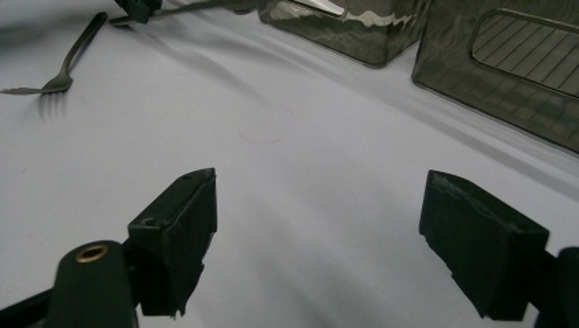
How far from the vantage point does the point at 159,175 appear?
0.604ft

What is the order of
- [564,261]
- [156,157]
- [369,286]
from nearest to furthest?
1. [564,261]
2. [369,286]
3. [156,157]

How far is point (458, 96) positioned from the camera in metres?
0.196

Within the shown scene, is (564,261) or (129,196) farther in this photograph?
(129,196)

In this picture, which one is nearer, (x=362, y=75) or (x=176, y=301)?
(x=176, y=301)

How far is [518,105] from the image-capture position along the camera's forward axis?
0.564 ft

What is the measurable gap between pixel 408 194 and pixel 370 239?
0.034m

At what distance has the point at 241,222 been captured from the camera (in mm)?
157

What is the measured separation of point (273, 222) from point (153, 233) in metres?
0.097

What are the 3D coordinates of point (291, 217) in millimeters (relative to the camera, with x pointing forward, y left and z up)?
(156, -2, -28)

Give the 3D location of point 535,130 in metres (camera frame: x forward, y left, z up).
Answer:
(0.172, -0.145, 0.020)

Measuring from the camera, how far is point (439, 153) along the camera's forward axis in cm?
17.2

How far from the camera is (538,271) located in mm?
63

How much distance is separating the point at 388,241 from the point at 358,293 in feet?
0.096

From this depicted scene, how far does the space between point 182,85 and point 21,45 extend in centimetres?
22.3

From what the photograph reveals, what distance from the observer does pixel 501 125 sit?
180 mm

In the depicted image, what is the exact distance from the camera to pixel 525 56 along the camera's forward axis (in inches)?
7.47
